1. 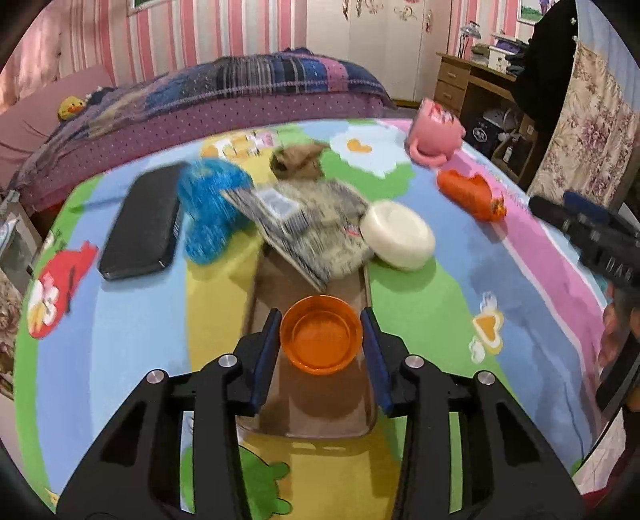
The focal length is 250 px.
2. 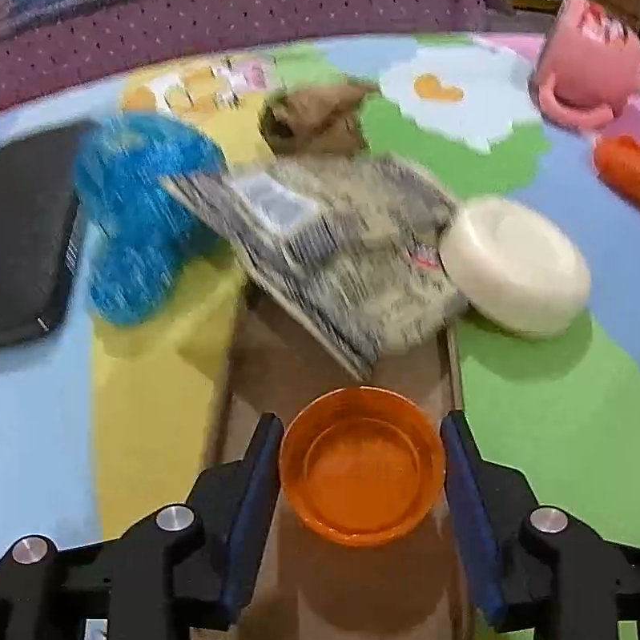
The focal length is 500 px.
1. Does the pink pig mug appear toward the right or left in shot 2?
right
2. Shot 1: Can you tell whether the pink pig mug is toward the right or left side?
right
